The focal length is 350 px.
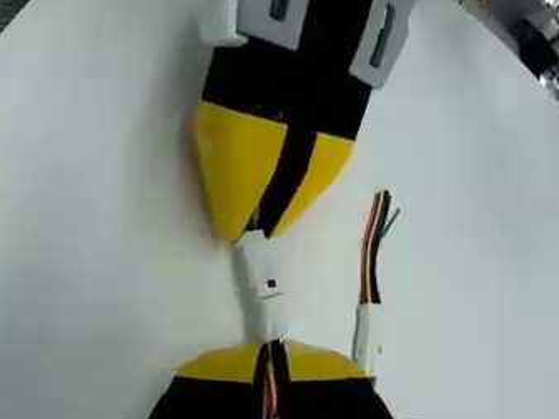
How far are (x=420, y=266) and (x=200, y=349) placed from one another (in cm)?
12.9

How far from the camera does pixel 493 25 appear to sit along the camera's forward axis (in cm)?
315.1

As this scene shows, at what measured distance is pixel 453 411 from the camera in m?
0.165

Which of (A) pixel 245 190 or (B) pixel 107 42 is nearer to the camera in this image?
(A) pixel 245 190

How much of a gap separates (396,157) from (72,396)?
0.214 meters

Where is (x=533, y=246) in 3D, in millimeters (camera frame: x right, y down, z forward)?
(243, 39, 272)

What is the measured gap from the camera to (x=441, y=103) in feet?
0.894

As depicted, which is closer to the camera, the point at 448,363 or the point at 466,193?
the point at 448,363

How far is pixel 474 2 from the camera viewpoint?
3167 mm

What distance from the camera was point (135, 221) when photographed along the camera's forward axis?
5.15 inches

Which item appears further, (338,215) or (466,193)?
(466,193)

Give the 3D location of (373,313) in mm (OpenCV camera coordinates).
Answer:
(43, 48, 153)

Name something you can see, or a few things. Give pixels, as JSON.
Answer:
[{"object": "spare cable", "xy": [371, 285]}]

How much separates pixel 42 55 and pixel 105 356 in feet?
0.471

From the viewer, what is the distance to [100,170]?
131 mm

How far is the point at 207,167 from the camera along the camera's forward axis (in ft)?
0.381

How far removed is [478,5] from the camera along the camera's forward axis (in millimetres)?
3193

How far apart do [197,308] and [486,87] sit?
404 mm
